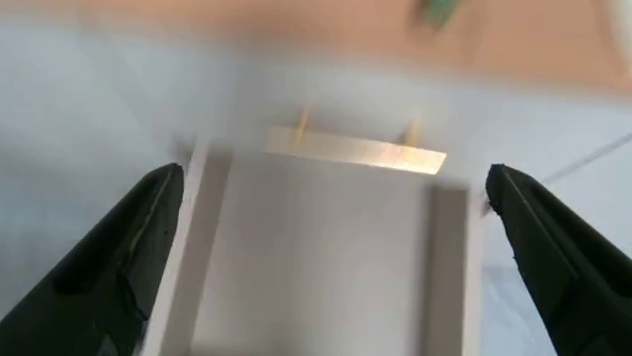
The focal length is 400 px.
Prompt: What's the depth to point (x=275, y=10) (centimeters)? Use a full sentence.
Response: Point (x=275, y=10) lies at roughly 22.6 cm from the camera.

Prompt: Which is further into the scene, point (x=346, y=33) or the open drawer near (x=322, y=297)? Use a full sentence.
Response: Comparing the open drawer near (x=322, y=297) and point (x=346, y=33), the more distant object is the open drawer near (x=322, y=297).

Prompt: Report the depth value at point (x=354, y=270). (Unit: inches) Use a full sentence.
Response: Relative to the camera, point (x=354, y=270) sits at a depth of 22.7 in.

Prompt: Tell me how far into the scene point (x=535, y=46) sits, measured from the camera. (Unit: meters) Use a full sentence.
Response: In this image, the depth of point (x=535, y=46) is roughly 0.229 m.

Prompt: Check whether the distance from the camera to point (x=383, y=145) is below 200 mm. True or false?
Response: False

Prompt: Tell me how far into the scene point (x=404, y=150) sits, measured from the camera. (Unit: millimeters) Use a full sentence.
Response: The distance between the lens and point (x=404, y=150) is 356 mm.

